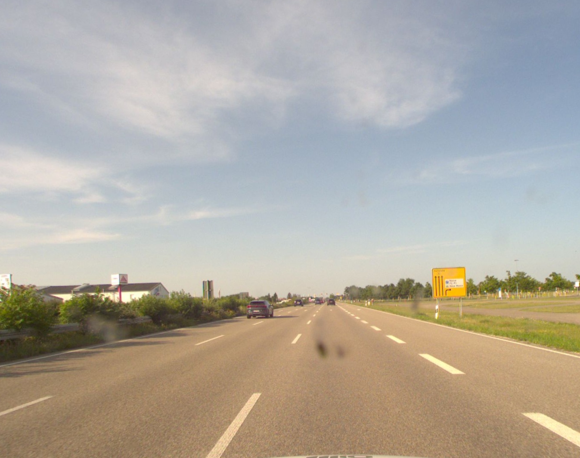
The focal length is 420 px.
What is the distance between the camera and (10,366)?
11105mm

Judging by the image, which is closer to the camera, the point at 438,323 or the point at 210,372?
the point at 210,372

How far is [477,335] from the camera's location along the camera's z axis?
1574cm

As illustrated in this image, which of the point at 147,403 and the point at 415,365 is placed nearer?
the point at 147,403

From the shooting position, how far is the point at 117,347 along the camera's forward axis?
15.2m

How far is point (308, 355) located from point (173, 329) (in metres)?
14.9

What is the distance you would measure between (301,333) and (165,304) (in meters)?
10.1

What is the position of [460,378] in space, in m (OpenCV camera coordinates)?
(3.22, 2.75, 7.24)

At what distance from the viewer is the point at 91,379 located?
8.52 meters

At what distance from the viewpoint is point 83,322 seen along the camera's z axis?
57.2 ft

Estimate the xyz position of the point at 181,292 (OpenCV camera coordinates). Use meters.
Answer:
(-7.55, 4.52, 30.25)

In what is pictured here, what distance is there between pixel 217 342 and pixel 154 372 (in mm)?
6505

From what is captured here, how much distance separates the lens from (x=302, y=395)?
6403 mm

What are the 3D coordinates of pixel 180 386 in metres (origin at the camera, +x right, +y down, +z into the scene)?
(-2.00, 2.87, 7.57)

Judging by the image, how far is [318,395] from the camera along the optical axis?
20.9 feet

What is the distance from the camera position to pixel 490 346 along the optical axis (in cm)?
1198

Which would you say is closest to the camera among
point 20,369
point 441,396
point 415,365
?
point 441,396

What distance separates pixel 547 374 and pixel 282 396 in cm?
517

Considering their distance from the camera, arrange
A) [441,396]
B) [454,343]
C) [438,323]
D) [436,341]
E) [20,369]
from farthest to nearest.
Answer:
1. [438,323]
2. [436,341]
3. [454,343]
4. [20,369]
5. [441,396]

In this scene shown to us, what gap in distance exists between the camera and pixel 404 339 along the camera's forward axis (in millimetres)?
14739

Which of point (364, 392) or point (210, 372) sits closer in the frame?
point (364, 392)

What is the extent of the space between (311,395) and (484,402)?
262 cm

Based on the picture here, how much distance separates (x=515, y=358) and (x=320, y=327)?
13.9m
